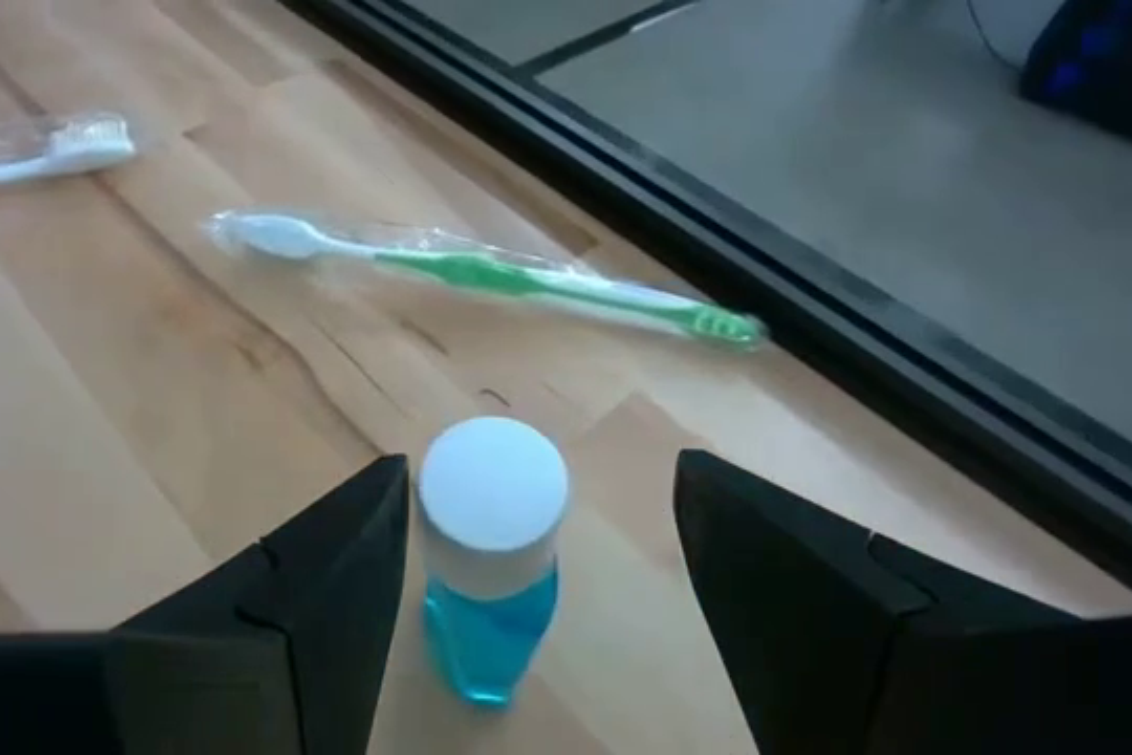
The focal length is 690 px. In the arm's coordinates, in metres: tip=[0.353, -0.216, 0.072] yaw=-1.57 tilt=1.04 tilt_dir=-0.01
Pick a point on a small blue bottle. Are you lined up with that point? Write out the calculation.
Small blue bottle: pixel (491, 554)
Spot straight below the gripper: (556, 490)
Error right in the picture: about -0.010 m
Error up in the picture: about -0.014 m
Picture right, in the arm's axes = (cos(yaw), sin(yaw)) = (cos(-1.57), sin(-1.57)) = (0.001, -1.000)
Picture up, in the arm's axes = (-sin(yaw), cos(yaw)) = (1.000, 0.001)
Move = error right * picture right + error up * picture up = -0.010 * (0.001, -1.000) + (-0.014) * (1.000, 0.001) = (-0.014, 0.010) m
Target = tip + move = (0.353, -0.216) + (-0.014, 0.010) = (0.339, -0.206) m
Distance to move = sqrt((-0.014)^2 + 0.010^2) = 0.017 m
Lined up (within 0.02 m)? 0.017 < 0.02, so yes
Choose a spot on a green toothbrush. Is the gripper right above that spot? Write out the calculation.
Green toothbrush: pixel (495, 269)
Spot straight below the gripper: (556, 490)
Error right in the picture: about -0.008 m
Error up in the picture: about 0.122 m
Picture right, in the arm's axes = (cos(yaw), sin(yaw)) = (cos(-1.57), sin(-1.57)) = (0.001, -1.000)
Picture up, in the arm's axes = (-sin(yaw), cos(yaw)) = (1.000, 0.001)
Move = error right * picture right + error up * picture up = -0.008 * (0.001, -1.000) + 0.122 * (1.000, 0.001) = (0.122, 0.008) m
Target = tip + move = (0.353, -0.216) + (0.122, 0.008) = (0.475, -0.208) m
Distance to move = sqrt(0.122^2 + 0.008^2) = 0.122 m
Lined up (within 0.02 m)? 0.122 >= 0.02, so no
